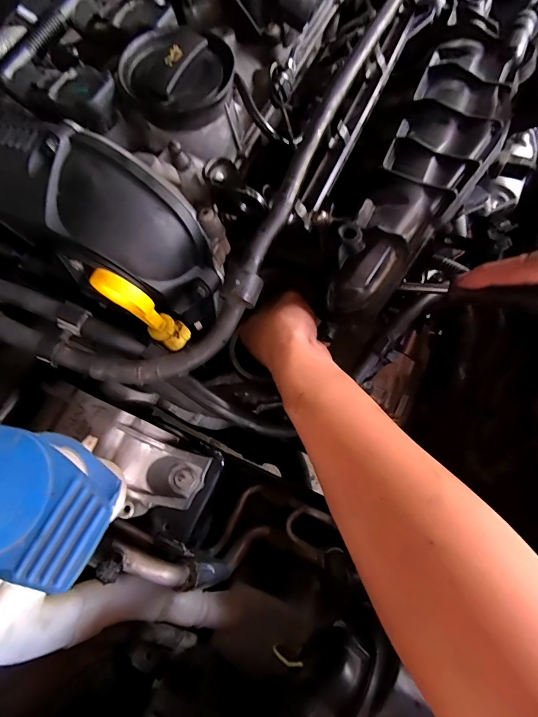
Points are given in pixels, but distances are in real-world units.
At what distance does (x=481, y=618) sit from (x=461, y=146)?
0.322m

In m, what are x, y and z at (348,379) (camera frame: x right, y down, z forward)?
(0.055, 0.015, 0.255)

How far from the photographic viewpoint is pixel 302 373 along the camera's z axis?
0.249 m

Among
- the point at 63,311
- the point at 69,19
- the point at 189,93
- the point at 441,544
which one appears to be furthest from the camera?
the point at 69,19

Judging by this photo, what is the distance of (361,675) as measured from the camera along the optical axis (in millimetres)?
233

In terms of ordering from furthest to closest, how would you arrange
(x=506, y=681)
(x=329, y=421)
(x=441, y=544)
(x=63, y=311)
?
(x=63, y=311) → (x=329, y=421) → (x=441, y=544) → (x=506, y=681)

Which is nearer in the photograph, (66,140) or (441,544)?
(441,544)

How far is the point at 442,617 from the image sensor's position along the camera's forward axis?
5.69 inches

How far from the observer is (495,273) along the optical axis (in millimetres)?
249

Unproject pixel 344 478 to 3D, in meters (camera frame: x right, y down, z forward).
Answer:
(0.041, 0.066, 0.202)

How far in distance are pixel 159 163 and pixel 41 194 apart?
0.086 m

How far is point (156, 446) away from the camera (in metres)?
0.287

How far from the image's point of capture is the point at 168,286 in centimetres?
27.2

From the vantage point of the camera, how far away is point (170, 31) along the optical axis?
28.7cm

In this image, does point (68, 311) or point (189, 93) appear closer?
point (68, 311)

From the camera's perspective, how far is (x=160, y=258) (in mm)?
260

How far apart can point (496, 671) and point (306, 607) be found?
0.297m

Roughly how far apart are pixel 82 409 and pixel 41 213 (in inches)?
5.50

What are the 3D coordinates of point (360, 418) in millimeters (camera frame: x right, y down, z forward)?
(55, 36, 223)

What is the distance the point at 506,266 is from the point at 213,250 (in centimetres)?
20.7

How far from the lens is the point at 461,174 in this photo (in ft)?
0.955

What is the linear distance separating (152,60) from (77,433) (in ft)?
0.940

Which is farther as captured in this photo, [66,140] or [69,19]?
[69,19]
